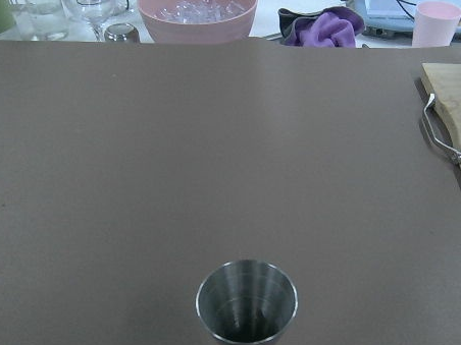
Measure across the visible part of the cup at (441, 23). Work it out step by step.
True size ~ 6.8 cm
Endpoints: (414, 23), (457, 23)
Size in pixels = 457 - 414 = 43 px
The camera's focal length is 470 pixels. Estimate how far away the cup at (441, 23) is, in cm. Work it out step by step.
Distance from the camera = focal length * true size / size in pixels = 470 * 6.8 / 43 = 74.3 cm
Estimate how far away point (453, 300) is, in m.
0.361
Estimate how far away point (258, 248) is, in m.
0.394
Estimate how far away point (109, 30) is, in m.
0.783
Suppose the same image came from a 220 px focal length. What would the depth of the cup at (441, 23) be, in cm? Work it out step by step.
Distance from the camera = focal length * true size / size in pixels = 220 * 6.8 / 43 = 34.8 cm
